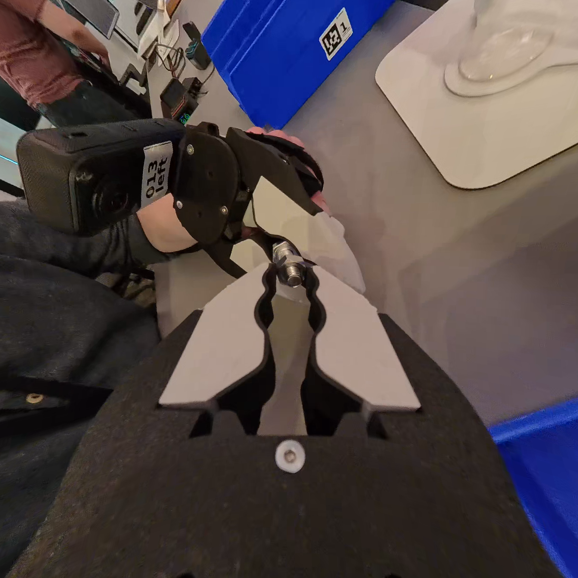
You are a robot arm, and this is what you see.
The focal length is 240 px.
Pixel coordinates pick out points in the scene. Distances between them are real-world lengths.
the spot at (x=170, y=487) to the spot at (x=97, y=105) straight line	179.1 centimeters.
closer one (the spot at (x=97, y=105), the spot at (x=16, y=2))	The spot at (x=16, y=2).
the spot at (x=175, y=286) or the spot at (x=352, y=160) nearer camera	The spot at (x=352, y=160).
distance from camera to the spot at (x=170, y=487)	4.4 centimeters.
